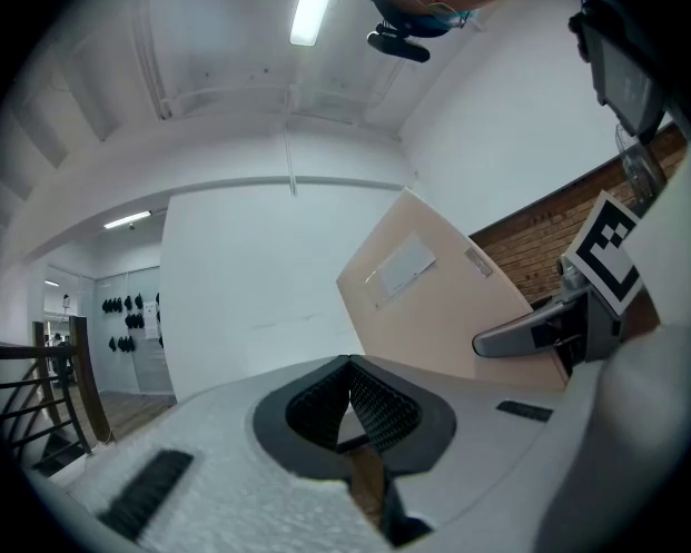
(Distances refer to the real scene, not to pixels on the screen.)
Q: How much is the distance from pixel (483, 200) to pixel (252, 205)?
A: 1973 millimetres.
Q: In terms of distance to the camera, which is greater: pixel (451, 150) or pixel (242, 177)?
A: Pixel (451, 150).
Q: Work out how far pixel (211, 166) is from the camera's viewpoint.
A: 1037 millimetres.
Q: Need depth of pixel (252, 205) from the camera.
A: 1136 millimetres.
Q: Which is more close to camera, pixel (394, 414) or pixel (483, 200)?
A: Pixel (394, 414).
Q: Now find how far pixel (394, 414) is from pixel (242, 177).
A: 1587 millimetres.
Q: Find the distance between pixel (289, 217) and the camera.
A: 1210 millimetres.
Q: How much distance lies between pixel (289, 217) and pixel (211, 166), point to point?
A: 859 millimetres.
